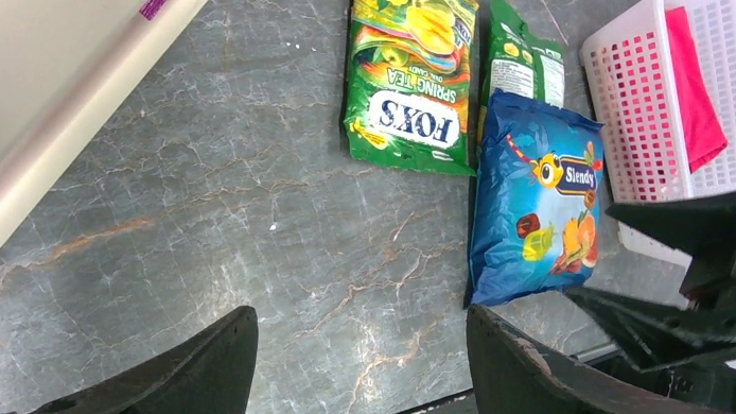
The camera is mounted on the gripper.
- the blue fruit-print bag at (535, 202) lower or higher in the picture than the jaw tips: Higher
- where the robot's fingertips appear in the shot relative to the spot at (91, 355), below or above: Above
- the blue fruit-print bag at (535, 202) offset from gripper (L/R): Right: 0.16 m
